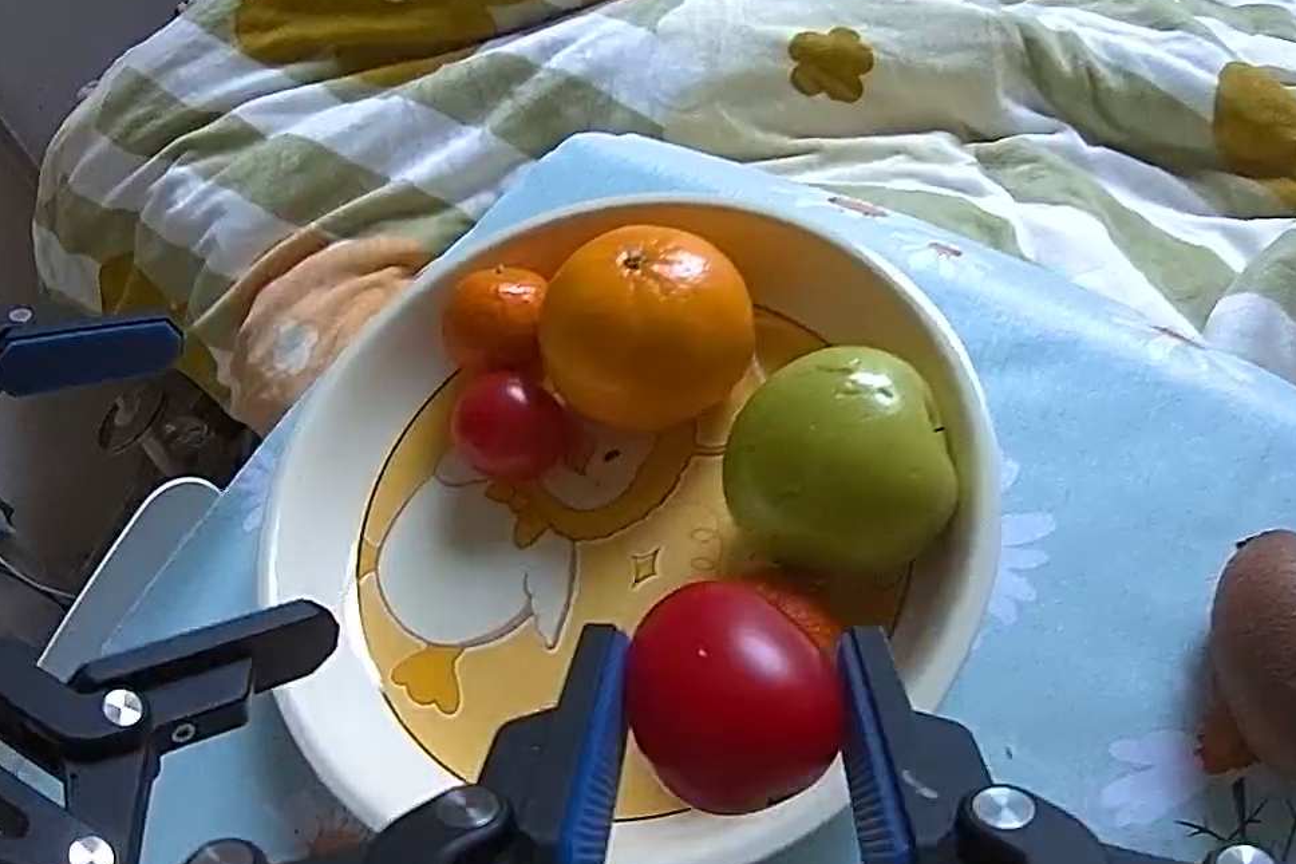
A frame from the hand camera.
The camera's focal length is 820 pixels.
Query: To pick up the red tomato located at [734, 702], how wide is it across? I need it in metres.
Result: 0.027 meters
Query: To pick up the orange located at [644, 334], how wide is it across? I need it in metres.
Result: 0.057 meters
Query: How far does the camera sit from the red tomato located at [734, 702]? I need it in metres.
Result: 0.100 meters
